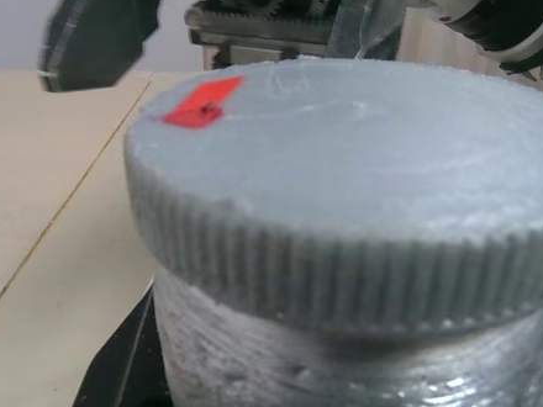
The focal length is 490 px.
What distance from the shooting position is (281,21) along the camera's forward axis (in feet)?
0.468

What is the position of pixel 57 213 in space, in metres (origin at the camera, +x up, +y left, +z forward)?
(-0.009, 0.178, 0.402)

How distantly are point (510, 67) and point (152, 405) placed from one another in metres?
0.280

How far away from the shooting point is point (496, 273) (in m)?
0.050

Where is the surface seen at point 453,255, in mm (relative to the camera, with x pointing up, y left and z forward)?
(-5, -18, 49)

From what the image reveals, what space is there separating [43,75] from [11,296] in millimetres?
263

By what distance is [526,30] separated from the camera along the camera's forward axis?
254mm

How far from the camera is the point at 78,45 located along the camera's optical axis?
11.4 centimetres

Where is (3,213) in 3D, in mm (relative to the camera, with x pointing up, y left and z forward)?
(-9, 224, 400)

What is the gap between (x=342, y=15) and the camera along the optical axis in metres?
0.118

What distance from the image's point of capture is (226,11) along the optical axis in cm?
15.3

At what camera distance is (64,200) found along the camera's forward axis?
417mm

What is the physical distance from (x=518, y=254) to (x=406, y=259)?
0.46 inches

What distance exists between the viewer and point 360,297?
0.050 m

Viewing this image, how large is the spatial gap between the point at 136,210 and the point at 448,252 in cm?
3.6

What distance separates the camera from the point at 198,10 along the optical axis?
154 mm

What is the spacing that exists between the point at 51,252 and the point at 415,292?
358 millimetres

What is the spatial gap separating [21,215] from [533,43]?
38.2cm
